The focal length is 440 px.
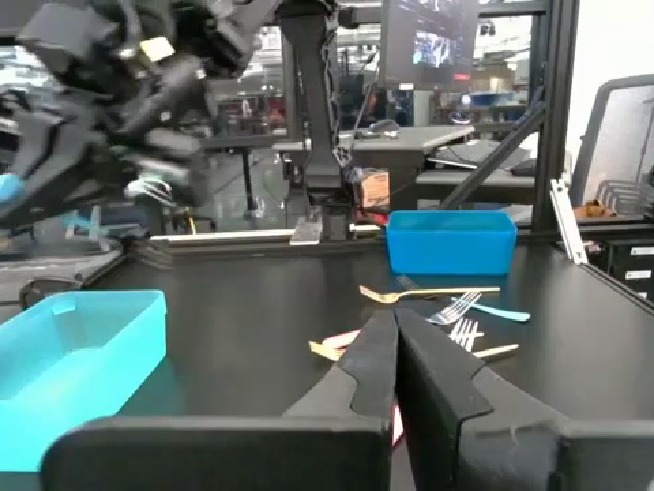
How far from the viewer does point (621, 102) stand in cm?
115.0

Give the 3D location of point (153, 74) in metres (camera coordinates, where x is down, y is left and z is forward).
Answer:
(-0.123, 0.125, 0.325)

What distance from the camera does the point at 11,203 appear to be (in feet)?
0.902

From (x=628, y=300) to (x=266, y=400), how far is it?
0.434 m

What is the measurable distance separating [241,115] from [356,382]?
3.620m

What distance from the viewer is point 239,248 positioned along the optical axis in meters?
0.766

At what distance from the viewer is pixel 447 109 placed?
3386mm

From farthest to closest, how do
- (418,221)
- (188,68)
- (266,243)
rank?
(266,243)
(418,221)
(188,68)

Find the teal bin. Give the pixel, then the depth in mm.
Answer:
(47, 362), 445 mm

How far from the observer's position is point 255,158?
11.737 feet

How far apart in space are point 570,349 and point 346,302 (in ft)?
0.846

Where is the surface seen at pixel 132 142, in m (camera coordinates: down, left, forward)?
(-0.071, 0.134, 0.311)

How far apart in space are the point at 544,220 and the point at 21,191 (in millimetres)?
714

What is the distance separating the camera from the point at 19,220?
27.9cm

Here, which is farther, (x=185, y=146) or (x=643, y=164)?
(x=643, y=164)

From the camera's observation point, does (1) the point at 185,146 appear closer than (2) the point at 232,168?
Yes

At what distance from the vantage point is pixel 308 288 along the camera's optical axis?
0.612m

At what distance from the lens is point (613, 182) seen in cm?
117.0
